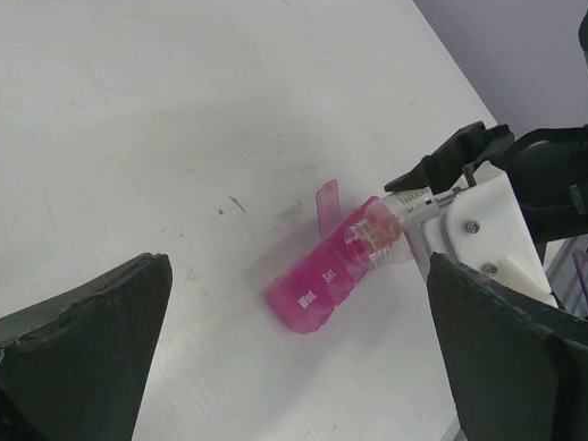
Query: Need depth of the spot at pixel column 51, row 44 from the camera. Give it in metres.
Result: about 0.29 m
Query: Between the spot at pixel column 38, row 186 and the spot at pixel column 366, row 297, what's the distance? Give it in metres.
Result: about 0.24 m
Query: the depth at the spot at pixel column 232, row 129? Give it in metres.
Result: about 0.35 m
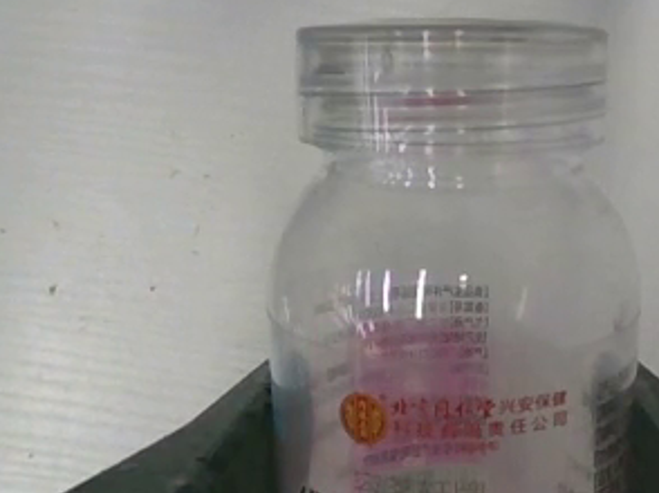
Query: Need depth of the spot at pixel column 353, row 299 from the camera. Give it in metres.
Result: about 0.10 m
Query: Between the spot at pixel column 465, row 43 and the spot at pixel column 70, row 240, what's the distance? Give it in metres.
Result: about 0.21 m
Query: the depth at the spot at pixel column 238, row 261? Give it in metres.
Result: about 0.27 m
